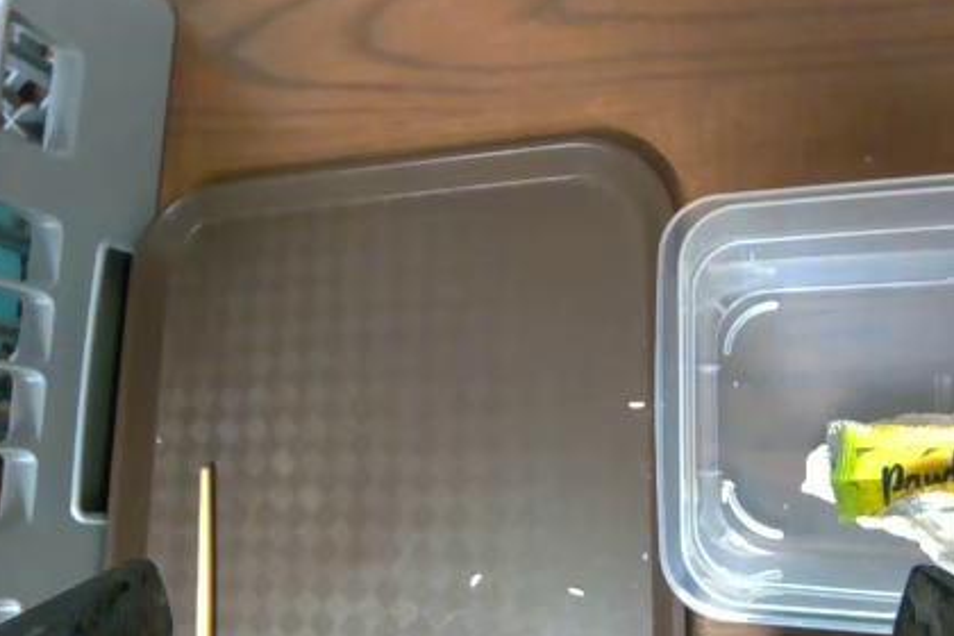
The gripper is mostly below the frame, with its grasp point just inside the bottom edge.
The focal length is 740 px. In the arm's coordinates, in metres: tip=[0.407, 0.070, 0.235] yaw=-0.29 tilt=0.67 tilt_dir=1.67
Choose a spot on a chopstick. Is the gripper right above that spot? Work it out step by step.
Chopstick: pixel (207, 471)
Where the gripper would land: (681, 536)
Error right in the image ~ -0.249 m
Error up in the image ~ 0.028 m
Image right, in the arm's axes = (cos(yaw), sin(yaw)) = (cos(-0.29), sin(-0.29)) = (0.958, -0.286)
Image up, in the arm's axes = (-sin(yaw), cos(yaw)) = (0.286, 0.958)
Move = error right * image right + error up * image up = -0.249 * (0.958, -0.286) + 0.028 * (0.286, 0.958) = (-0.231, 0.098) m
New position = tip + move = (0.407, 0.070) + (-0.231, 0.098) = (0.176, 0.168) m
Distance to move = sqrt((-0.231)**2 + 0.098**2) = 0.251 m
Lined up (within 0.02 m)? 0.251 >= 0.02, so no
